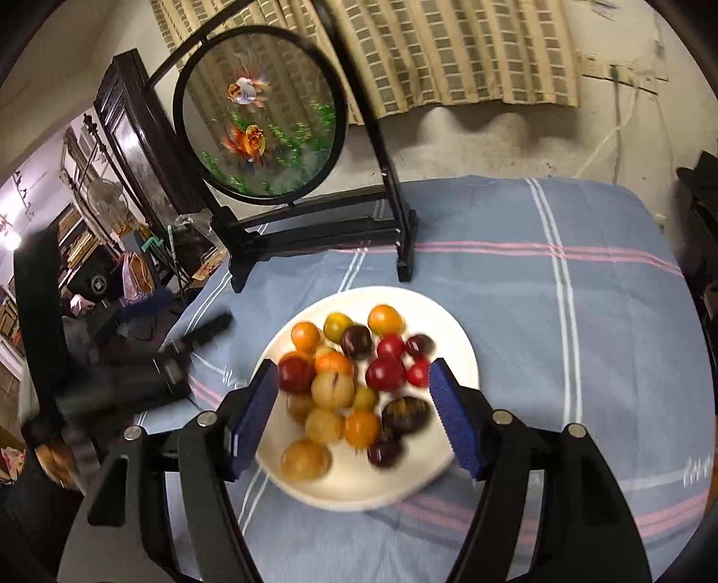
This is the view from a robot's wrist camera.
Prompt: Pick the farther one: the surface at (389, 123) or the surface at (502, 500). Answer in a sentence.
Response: The farther one is the surface at (389, 123).

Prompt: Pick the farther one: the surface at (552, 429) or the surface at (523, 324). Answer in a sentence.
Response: The farther one is the surface at (523, 324).

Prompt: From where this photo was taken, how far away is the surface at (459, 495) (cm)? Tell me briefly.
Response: Depth: 18.0 centimetres.

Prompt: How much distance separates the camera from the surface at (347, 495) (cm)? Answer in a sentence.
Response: I'd say 19.9 centimetres.

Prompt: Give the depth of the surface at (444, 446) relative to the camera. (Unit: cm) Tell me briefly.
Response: 19.9 centimetres, roughly.

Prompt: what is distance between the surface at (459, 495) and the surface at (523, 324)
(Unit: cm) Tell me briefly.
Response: Just about 18.8 centimetres.

